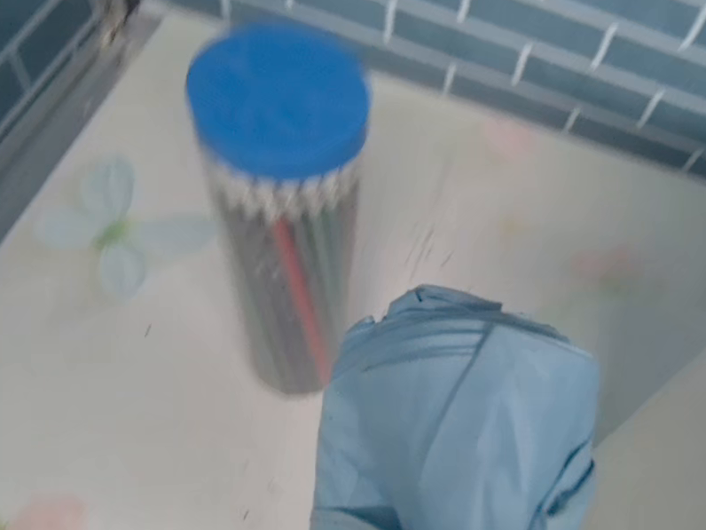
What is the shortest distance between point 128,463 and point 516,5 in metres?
0.422

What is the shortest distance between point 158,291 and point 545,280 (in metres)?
0.277

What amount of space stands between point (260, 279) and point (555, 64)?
0.356m

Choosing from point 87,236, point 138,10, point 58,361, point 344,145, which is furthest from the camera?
point 138,10

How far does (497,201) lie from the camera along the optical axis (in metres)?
0.485

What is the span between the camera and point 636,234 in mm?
475

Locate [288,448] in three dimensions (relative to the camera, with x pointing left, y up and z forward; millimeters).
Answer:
(36, -107, 375)

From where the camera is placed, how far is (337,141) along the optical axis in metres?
0.234

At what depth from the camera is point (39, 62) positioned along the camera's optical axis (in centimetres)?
56.0

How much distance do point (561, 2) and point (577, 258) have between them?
19.5 centimetres

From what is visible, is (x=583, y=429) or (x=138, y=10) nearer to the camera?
(x=583, y=429)

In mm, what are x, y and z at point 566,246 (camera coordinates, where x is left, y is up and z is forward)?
(-176, 13, 465)

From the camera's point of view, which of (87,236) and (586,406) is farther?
(87,236)

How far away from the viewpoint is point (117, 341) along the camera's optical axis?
16.20 inches

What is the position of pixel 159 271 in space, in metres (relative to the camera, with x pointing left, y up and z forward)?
(0.126, -0.006, 0.440)

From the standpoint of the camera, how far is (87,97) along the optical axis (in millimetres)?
534

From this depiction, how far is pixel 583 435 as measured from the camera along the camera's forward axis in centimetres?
9.8

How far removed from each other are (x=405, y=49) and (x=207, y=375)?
328mm

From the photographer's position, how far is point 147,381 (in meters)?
0.397

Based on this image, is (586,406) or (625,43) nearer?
(586,406)

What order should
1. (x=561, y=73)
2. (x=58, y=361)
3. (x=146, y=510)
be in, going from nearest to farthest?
1. (x=146, y=510)
2. (x=58, y=361)
3. (x=561, y=73)

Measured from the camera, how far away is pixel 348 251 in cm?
29.6

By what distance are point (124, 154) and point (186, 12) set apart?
0.176m
